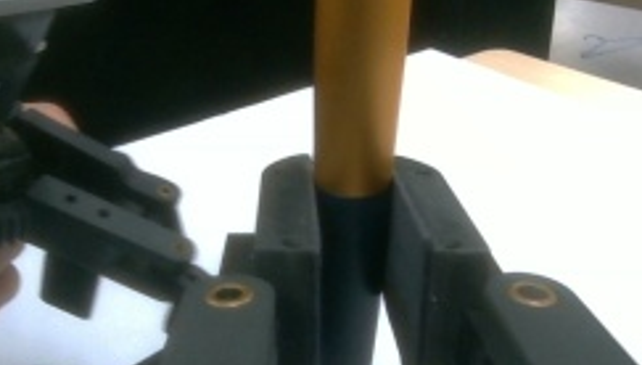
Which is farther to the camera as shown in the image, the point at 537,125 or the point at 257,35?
the point at 257,35

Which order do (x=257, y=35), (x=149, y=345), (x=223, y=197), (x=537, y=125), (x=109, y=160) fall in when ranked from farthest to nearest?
(x=257, y=35) > (x=537, y=125) > (x=223, y=197) > (x=149, y=345) > (x=109, y=160)

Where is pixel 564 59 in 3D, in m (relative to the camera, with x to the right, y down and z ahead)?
(0.935, -0.476, 2.245)

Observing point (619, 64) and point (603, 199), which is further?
point (619, 64)

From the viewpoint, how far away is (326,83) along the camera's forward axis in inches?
3.49

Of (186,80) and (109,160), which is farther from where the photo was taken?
(186,80)

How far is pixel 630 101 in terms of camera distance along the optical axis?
1.700 ft

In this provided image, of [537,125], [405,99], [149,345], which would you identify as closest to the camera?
[149,345]

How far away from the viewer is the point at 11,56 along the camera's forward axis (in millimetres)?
145

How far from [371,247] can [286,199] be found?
19mm

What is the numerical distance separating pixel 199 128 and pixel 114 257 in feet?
1.21

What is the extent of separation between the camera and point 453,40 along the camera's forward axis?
1208mm

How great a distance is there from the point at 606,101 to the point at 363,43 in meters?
0.51

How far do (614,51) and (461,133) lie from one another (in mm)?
2079

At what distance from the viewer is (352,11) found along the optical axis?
0.08 m

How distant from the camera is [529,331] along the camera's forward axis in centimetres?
6.5

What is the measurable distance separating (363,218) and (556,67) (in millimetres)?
571

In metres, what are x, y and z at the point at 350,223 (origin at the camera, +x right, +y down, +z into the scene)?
(0.005, 0.007, 0.096)

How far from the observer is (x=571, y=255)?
333 millimetres

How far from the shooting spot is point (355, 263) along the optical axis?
0.327 ft

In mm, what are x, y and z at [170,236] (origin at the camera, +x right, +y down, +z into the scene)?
(-43, 15, 164)

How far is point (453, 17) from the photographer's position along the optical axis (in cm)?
118.2
